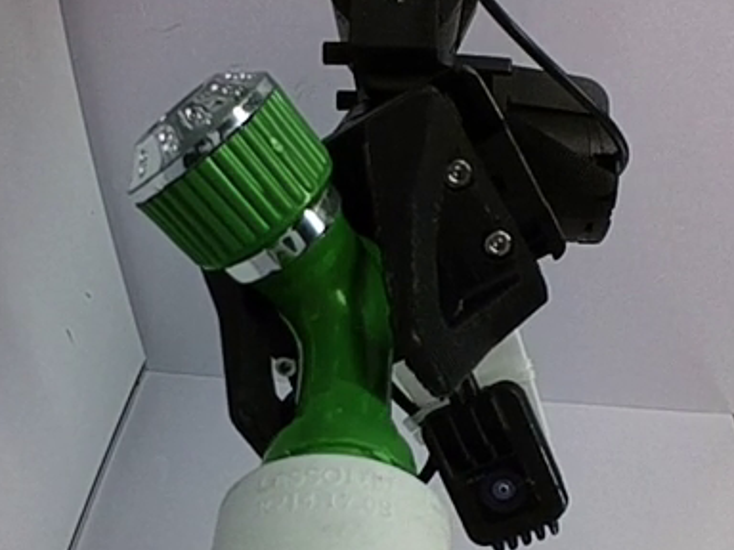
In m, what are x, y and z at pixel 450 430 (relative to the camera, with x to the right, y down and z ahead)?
(0.027, 0.049, 0.204)

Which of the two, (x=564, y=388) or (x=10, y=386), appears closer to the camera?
(x=10, y=386)

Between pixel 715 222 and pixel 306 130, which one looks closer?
pixel 306 130

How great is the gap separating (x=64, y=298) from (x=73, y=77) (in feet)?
0.82

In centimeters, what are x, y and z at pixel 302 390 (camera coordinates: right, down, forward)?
(-1.2, 2.1, 12.1)

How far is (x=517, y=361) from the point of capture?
212mm

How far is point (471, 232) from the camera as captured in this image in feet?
0.54

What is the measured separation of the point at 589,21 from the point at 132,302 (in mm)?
674

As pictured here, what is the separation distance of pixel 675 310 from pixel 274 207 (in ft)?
2.68

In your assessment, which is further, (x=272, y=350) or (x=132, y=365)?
(x=132, y=365)

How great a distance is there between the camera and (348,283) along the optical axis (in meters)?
0.14

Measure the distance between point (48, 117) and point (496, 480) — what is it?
1.980 ft

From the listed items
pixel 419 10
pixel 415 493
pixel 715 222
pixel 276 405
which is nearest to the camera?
pixel 415 493

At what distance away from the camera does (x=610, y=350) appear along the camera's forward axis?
87.0 cm

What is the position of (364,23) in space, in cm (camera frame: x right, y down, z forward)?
(0.0, -10.0, 25.0)

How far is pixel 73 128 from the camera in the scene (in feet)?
2.21

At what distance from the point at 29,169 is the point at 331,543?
2.040 feet

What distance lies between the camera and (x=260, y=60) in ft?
2.16

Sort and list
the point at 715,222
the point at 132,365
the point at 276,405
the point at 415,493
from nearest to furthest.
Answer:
the point at 415,493 < the point at 276,405 < the point at 715,222 < the point at 132,365

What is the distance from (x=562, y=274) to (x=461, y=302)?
67.8 centimetres

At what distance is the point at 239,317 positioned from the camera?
0.450 ft

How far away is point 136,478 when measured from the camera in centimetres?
80.8

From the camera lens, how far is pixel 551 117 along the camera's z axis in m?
0.26
